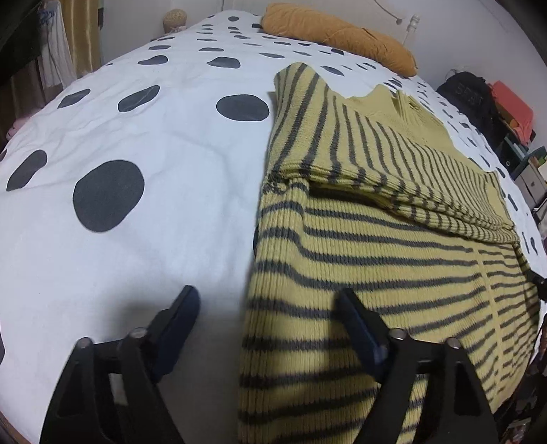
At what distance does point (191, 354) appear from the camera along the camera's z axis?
8.4 cm

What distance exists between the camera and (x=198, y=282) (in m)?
0.101

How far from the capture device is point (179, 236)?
111mm

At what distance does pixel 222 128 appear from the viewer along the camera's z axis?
172 mm

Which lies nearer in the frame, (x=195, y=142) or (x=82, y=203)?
(x=82, y=203)

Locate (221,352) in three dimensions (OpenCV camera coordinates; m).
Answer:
(-0.025, 0.062, 0.088)

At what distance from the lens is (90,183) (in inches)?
4.41

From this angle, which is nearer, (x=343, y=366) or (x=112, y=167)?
(x=343, y=366)

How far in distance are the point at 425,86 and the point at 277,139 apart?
133.4 cm

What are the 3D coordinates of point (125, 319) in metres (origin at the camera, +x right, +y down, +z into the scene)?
(-0.072, 0.047, 0.079)

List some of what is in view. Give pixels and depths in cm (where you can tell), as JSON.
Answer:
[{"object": "sweater", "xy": [379, 276], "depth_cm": 12.5}, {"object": "dark bag", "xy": [466, 93]}, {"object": "orange pillow", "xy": [337, 31]}, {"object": "bare bedspread", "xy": [132, 224], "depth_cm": 10.7}]

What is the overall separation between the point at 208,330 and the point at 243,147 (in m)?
0.133

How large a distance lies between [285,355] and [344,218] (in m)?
0.097

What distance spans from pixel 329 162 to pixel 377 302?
0.094 m

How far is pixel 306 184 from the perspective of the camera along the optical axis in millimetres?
133

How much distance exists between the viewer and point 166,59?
0.270 meters

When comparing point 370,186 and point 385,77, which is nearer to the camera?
point 370,186

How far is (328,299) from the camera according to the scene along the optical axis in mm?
110
